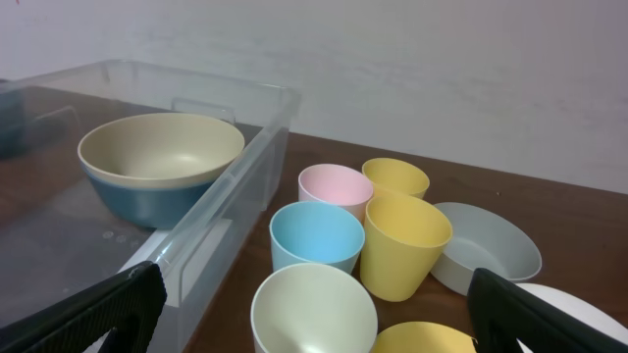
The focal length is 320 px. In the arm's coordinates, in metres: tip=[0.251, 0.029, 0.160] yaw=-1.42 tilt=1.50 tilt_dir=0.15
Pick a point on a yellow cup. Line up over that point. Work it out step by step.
Yellow cup: at (406, 225)
Spot straight below the gripper: below the image
Error right in the image ≈ 0.103 m
Error up in the image ≈ 0.194 m
Image right, in the arm's axes = (cos(yaw), sin(yaw)) = (cos(-1.42), sin(-1.42)) = (0.150, -0.989)
Image up, in the arm's axes = (-sin(yaw), cos(yaw)) = (0.989, 0.150)
Move = error right × image right + error up × image up = 0.103 × (0.150, -0.989) + 0.194 × (0.989, 0.150) = (0.207, -0.073) m
New position = tip + move = (0.251, 0.029) + (0.207, -0.073) = (0.458, -0.044) m
Distance to move = √(0.207² + (-0.073)²) = 0.219 m
Lined up to begin with (within 0.02 m)? 0.219 ≥ 0.02, so no
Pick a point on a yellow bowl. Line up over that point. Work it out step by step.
Yellow bowl: at (413, 337)
Spot straight below the gripper: below the image
Error right in the image ≈ 0.083 m
Error up in the image ≈ 0.080 m
Image right, in the arm's axes = (cos(yaw), sin(yaw)) = (cos(-1.42), sin(-1.42)) = (0.150, -0.989)
Image up, in the arm's axes = (-sin(yaw), cos(yaw)) = (0.989, 0.150)
Move = error right × image right + error up × image up = 0.083 × (0.150, -0.989) + 0.080 × (0.989, 0.150) = (0.092, -0.070) m
New position = tip + move = (0.251, 0.029) + (0.092, -0.070) = (0.343, -0.041) m
Distance to move = √(0.092² + (-0.070)²) = 0.116 m
Lined up to begin with (within 0.02 m)? 0.116 ≥ 0.02, so no
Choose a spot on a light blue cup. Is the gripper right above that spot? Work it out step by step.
Light blue cup: at (317, 231)
Spot straight below the gripper: below the image
Error right in the image ≈ 0.012 m
Error up in the image ≈ 0.169 m
Image right, in the arm's axes = (cos(yaw), sin(yaw)) = (cos(-1.42), sin(-1.42)) = (0.150, -0.989)
Image up, in the arm's axes = (-sin(yaw), cos(yaw)) = (0.989, 0.150)
Move = error right × image right + error up × image up = 0.012 × (0.150, -0.989) + 0.169 × (0.989, 0.150) = (0.169, 0.013) m
New position = tip + move = (0.251, 0.029) + (0.169, 0.013) = (0.420, 0.042) m
Distance to move = √(0.169² + 0.013²) = 0.169 m
Lined up (within 0.02 m)? 0.169 ≥ 0.02, so no
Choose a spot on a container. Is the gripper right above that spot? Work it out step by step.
Container: at (69, 244)
Spot straight below the gripper: below the image
Error right in the image ≈ -0.232 m
Error up in the image ≈ 0.173 m
Image right, in the arm's axes = (cos(yaw), sin(yaw)) = (cos(-1.42), sin(-1.42)) = (0.150, -0.989)
Image up, in the arm's axes = (-sin(yaw), cos(yaw)) = (0.989, 0.150)
Move = error right × image right + error up × image up = -0.232 × (0.150, -0.989) + 0.173 × (0.989, 0.150) = (0.136, 0.255) m
New position = tip + move = (0.251, 0.029) + (0.136, 0.255) = (0.387, 0.284) m
Distance to move = √(0.136² + 0.255²) = 0.289 m
Lined up (within 0.02 m)? 0.289 ≥ 0.02, so no
